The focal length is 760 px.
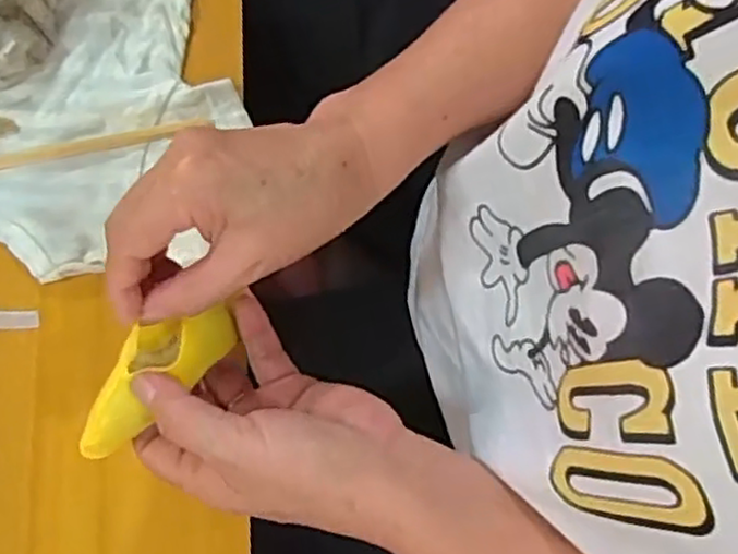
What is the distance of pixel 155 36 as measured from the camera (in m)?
0.432

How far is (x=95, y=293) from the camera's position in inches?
15.73

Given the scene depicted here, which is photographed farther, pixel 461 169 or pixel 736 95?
pixel 461 169

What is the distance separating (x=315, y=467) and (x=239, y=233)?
3.92 inches

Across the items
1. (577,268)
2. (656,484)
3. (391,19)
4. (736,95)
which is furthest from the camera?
(391,19)

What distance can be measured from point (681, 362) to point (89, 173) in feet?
1.027

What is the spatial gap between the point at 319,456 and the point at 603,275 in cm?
12.7

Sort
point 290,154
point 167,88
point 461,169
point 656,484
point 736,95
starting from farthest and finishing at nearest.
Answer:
point 167,88 > point 461,169 > point 290,154 > point 656,484 > point 736,95

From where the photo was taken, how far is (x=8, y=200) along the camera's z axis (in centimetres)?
39.7

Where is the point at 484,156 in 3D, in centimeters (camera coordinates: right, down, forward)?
(4.9, -5.2, 33.7)

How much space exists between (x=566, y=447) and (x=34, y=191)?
0.985ft

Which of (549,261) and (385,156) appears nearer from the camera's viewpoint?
(549,261)

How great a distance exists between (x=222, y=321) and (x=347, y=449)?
9.0 centimetres

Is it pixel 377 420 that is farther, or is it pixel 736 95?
pixel 377 420

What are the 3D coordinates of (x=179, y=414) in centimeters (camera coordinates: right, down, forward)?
(-8.0, 5.8, 31.2)

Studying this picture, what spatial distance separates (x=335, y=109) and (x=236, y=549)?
220 millimetres

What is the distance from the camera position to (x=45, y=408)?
38.4cm

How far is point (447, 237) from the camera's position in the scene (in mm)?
389

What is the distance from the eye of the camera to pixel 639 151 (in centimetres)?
25.5

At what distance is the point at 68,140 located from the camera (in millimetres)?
410

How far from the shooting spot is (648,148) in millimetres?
252

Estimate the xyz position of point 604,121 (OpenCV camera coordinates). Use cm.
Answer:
(7.7, -5.2, 26.4)

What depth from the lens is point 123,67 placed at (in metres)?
0.425
